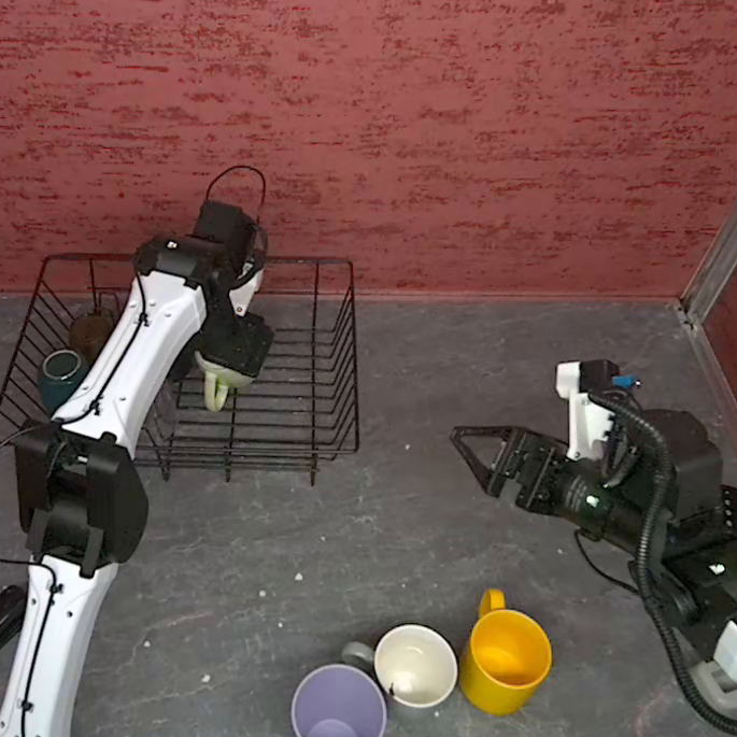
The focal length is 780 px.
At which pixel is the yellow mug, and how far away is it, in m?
(506, 657), 0.864 m
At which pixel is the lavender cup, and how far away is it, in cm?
(338, 717), 83.1 cm
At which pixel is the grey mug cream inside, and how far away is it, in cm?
(419, 663), 85.9 cm
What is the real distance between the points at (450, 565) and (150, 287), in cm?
51.3
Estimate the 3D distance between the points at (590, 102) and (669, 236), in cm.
30.1
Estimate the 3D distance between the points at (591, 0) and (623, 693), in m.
0.789
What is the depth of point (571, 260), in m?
1.214
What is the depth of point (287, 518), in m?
1.000
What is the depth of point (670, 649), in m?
0.550
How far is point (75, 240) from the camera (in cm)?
118.4
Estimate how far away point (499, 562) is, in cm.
95.9
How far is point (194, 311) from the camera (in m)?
0.718
